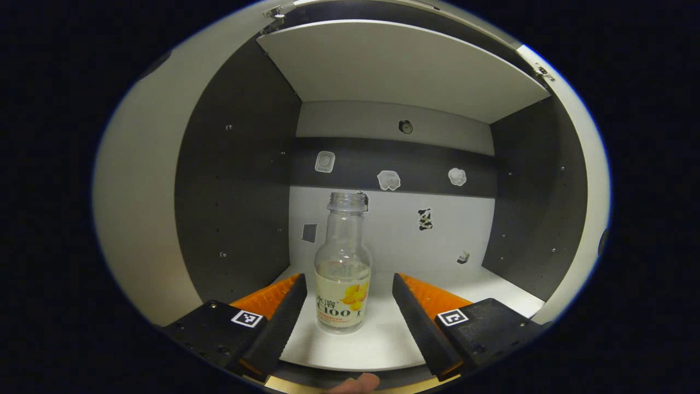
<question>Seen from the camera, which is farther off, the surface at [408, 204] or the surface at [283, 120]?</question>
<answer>The surface at [408, 204].</answer>
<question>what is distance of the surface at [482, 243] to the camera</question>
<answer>32 centimeters.</answer>
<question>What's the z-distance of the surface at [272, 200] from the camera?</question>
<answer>27 centimeters.</answer>
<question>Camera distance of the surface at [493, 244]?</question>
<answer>30 centimeters.</answer>
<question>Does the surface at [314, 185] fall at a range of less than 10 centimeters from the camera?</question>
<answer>No.</answer>
